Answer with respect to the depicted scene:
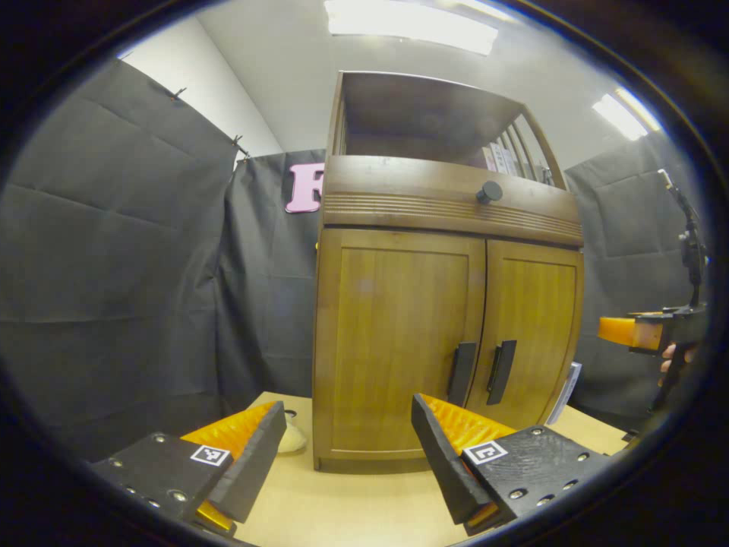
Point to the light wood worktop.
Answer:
(349, 509)

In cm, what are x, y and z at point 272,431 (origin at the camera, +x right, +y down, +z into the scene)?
(-4.4, 9.3, 9.4)

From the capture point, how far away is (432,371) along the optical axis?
32.6cm

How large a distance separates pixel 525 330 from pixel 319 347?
323 millimetres

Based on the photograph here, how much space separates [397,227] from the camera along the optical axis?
1.108 ft

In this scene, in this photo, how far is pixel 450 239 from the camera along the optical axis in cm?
34.1

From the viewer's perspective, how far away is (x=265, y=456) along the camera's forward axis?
2.93 inches

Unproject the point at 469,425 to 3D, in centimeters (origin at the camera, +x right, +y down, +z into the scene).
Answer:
(5.2, 7.9, 8.5)

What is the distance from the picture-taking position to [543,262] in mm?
330

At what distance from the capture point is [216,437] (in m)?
0.067

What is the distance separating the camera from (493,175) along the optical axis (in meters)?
0.347

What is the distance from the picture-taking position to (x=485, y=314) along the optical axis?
0.324 meters

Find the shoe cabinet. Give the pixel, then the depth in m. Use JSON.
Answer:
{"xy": [446, 228], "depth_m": 0.337}

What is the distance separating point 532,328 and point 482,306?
112 mm

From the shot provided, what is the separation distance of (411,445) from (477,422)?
1.174 feet
